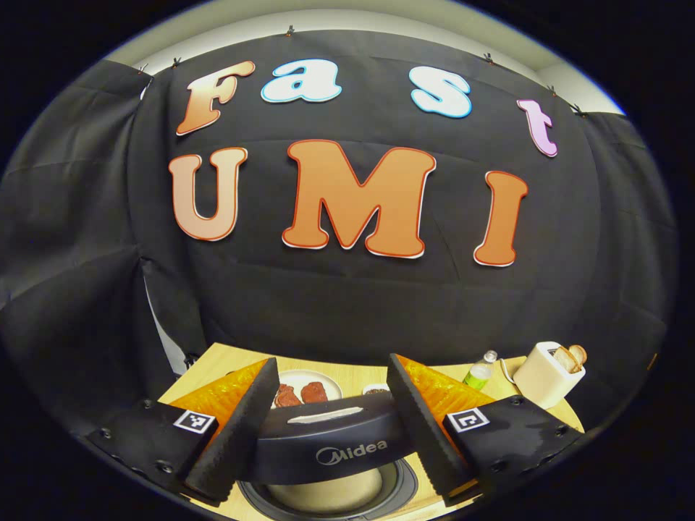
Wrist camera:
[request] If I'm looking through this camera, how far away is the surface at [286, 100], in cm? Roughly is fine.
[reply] roughly 47 cm
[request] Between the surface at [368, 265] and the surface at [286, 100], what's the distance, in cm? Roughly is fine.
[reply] roughly 57 cm
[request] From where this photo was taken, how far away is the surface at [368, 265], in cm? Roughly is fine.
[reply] roughly 60 cm
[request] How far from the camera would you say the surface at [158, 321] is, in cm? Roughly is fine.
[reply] roughly 73 cm
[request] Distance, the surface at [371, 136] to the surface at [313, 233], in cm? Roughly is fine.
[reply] roughly 32 cm
